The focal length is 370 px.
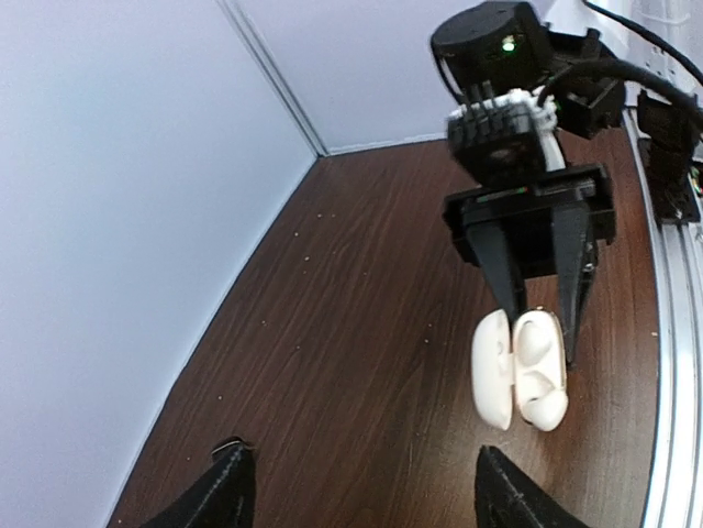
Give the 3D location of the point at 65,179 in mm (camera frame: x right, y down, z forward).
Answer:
(-469, -151, 445)

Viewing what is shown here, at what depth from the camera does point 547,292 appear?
16.05 inches

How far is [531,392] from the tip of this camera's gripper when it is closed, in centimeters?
8.7

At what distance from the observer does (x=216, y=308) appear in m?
0.683

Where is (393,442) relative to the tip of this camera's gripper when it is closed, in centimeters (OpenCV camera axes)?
(3.5, 13.0, 28.4)

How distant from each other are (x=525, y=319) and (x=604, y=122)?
0.605ft

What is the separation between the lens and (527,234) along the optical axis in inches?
7.63

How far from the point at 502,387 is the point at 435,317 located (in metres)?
0.317

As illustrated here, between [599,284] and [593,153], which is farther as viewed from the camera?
[593,153]

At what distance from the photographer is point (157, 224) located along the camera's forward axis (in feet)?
1.954

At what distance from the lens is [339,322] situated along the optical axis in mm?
523

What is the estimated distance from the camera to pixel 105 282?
0.515m

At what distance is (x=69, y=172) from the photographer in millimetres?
449

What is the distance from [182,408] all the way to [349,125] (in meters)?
0.719

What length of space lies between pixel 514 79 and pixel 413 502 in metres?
0.375

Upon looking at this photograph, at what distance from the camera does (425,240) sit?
0.553 m

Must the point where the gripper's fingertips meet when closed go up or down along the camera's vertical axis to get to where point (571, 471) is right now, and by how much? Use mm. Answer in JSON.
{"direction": "down", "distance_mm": 131}

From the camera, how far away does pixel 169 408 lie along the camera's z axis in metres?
0.563

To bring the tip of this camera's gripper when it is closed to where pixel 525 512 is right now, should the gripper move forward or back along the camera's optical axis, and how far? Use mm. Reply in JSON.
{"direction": "back", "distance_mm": 33}

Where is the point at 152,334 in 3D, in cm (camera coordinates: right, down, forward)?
(-37.5, 10.7, 58.7)

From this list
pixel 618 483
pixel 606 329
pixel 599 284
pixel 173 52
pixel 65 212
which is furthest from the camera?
pixel 173 52

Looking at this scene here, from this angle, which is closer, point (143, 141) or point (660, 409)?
point (660, 409)

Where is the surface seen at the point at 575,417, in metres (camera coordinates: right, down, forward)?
(0.212, 0.140, 0.306)

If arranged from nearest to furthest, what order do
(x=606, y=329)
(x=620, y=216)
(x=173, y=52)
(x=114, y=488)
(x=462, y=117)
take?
(x=462, y=117)
(x=606, y=329)
(x=620, y=216)
(x=114, y=488)
(x=173, y=52)

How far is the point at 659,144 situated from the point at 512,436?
424 mm

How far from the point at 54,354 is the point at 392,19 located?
832 mm

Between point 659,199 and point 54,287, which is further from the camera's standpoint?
point 54,287
